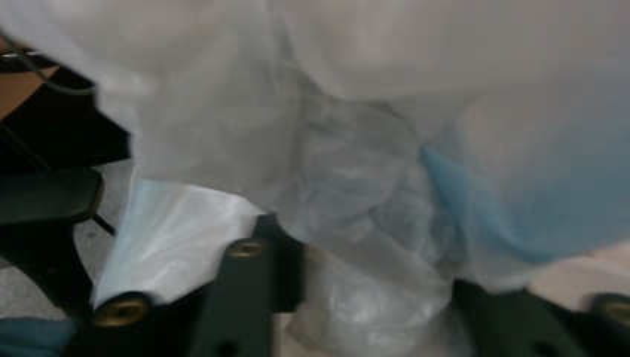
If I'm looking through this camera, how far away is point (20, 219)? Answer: 14.6 in.
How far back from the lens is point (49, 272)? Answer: 17.9 in.
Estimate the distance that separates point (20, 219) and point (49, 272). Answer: 5.0 in.
